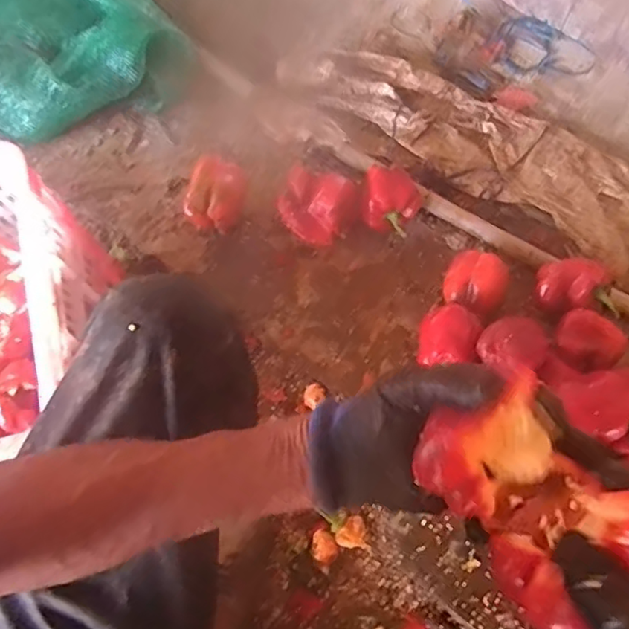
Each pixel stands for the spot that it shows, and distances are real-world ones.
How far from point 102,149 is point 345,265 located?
19.90 inches

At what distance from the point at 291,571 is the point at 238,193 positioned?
1.860ft

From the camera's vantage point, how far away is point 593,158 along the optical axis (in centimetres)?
100.1

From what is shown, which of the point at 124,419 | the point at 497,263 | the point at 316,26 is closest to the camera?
the point at 124,419

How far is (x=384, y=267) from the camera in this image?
3.051ft

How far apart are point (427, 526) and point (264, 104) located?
78.4 cm

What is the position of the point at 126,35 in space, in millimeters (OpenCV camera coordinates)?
(-319, -481, 1063)

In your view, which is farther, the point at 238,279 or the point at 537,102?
the point at 537,102

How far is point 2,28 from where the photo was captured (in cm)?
116.5

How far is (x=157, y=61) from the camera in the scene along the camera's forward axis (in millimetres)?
1090

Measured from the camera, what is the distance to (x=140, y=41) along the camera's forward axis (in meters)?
1.07

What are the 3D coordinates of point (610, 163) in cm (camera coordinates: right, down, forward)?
(53.1, -27.0, 99.9)

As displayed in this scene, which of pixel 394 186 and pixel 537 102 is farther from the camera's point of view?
pixel 537 102

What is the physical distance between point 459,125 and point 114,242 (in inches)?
24.90

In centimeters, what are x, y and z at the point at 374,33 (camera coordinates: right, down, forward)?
(12.2, -54.7, 115.2)

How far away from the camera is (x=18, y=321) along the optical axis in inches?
27.09

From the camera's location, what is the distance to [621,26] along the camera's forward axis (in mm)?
1053

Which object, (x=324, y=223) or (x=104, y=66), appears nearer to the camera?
(x=324, y=223)

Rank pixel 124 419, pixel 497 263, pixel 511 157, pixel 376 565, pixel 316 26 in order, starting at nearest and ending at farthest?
pixel 124 419 → pixel 376 565 → pixel 497 263 → pixel 511 157 → pixel 316 26

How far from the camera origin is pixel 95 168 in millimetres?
1079

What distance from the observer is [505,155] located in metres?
1.00

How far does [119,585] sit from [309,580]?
398 millimetres

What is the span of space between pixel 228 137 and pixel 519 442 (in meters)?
0.94
